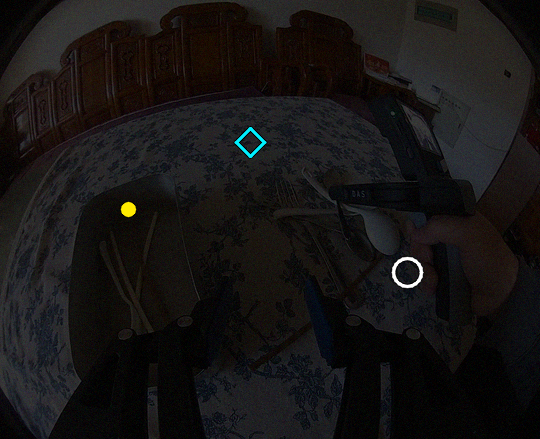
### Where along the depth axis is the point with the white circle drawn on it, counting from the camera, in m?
That's 0.209m.

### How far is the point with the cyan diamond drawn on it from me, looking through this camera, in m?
Around 0.366m.

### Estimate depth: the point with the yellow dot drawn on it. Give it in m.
It's about 0.217m away.

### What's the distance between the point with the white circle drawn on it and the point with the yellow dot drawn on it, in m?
Just about 0.353m.

